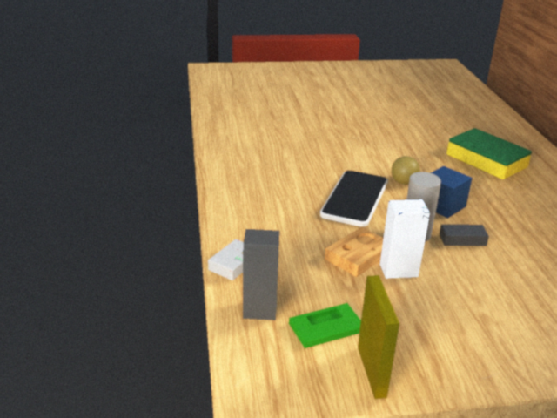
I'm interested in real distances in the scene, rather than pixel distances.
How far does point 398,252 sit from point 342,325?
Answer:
Approx. 12 centimetres
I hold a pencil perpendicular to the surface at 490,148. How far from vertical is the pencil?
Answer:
Approx. 0°
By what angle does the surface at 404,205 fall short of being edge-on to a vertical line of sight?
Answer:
Approx. 90°
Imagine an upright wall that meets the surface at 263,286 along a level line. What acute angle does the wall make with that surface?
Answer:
Approx. 0°
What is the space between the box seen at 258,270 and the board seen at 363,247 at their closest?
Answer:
Approx. 11 centimetres
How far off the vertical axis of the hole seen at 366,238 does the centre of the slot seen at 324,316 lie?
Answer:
Approx. 16 centimetres
